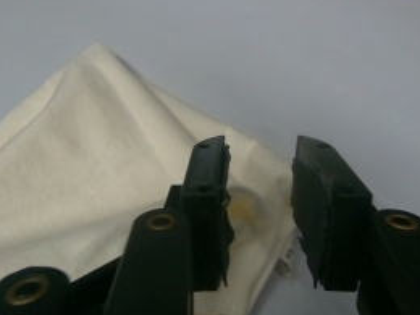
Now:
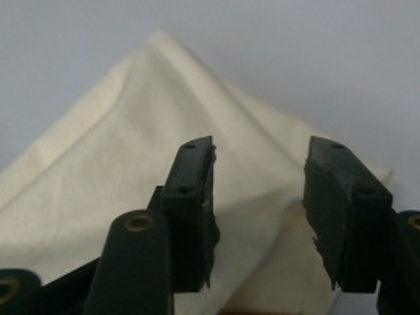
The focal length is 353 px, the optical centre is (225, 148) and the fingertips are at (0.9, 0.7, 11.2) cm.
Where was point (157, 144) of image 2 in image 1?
[80, 153]
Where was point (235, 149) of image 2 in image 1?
[160, 156]
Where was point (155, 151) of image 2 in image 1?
[78, 159]
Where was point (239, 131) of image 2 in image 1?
[166, 138]
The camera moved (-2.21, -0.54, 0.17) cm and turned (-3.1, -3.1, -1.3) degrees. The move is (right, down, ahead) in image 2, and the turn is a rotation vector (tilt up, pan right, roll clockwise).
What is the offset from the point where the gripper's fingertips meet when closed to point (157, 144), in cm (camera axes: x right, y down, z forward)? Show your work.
Match in image 1: (80, 153)
Lens distortion: small
With the camera's turn undone = (80, 153) rotated by (3.1, 3.1, 1.3) degrees = (102, 131)
Parallax in x = 102 - 157 = -55 px
Pixels from centre = 102 - 225 = -123 px
Depth = (focal length * move right - pixels from centre * move ahead) / parallax = (353 * (-2.21) - (-123) * 0.17) / (-55) = (-780.13 - (-20.91)) / (-55) = -759.22 / (-55) = 13.8 cm
Right of the camera = (x - centre x) * depth / focal length = (157 - 225) * 13.8 / 353 = -2.7 cm
Down from the camera = (y - centre y) * depth / focal length = (144 - 148) * 13.8 / 353 = -0.2 cm
From the fingertips = (right, down, depth) - fingertips = (-2.7, -0.2, 13.8) - (0.9, 0.7, 11.2) = (-3.6, -0.9, 2.6) cm
If I closed now, would that point be between the fingertips? no
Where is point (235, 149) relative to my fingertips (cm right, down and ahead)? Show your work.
Match in image 1: (160, 156)
Lens distortion: small
With the camera's turn undone = (160, 156) rotated by (3.1, 3.1, 1.3) degrees = (180, 136)
Parallax in x = 180 - 235 = -55 px
Pixels from centre = 180 - 225 = -45 px
Depth = (focal length * move right - pixels from centre * move ahead) / parallax = (353 * (-2.21) - (-45) * 0.17) / (-55) = (-780.13 - (-7.65)) / (-55) = -772.48 / (-55) = 14.0 cm
Right of the camera = (x - centre x) * depth / focal length = (235 - 225) * 14.0 / 353 = 0.4 cm
Down from the camera = (y - centre y) * depth / focal length = (149 - 148) * 14.0 / 353 = 0.0 cm
From the fingertips = (right, down, depth) - fingertips = (0.4, 0.0, 14.0) - (0.9, 0.7, 11.2) = (-0.5, -0.7, 2.8) cm
If I closed now, would that point be between the fingertips? no
